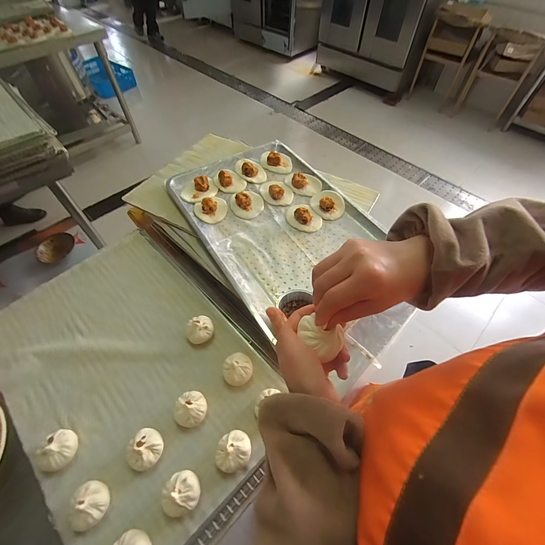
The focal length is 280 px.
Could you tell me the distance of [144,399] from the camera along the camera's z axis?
52.1 cm

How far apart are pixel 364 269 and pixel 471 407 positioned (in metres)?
0.122

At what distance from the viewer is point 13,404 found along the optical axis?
0.504 metres

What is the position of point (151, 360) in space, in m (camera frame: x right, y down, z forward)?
(-0.236, 0.172, 0.554)

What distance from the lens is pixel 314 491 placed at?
21.9cm

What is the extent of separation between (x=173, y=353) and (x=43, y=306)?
0.310 metres

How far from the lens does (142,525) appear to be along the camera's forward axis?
426 mm

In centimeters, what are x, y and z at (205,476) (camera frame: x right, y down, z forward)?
(-10.7, 32.9, 45.7)

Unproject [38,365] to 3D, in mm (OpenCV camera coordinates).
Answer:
(-440, 175, 535)

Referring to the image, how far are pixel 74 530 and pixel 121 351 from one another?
26.2 centimetres

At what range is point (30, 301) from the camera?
61.6 centimetres

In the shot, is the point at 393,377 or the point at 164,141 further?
the point at 164,141

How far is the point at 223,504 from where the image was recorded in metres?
0.440

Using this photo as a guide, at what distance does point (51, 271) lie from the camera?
4.400 feet

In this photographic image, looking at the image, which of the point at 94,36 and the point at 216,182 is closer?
the point at 216,182

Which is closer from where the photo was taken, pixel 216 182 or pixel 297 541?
pixel 297 541

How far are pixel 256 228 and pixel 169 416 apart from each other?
1.436 ft

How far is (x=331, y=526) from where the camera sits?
20.8cm

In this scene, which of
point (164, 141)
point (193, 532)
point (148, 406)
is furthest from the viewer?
point (164, 141)

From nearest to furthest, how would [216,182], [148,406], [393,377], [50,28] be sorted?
[148,406], [393,377], [216,182], [50,28]

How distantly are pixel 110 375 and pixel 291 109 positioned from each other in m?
2.506

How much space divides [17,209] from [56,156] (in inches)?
38.31

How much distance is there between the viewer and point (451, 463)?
172 millimetres
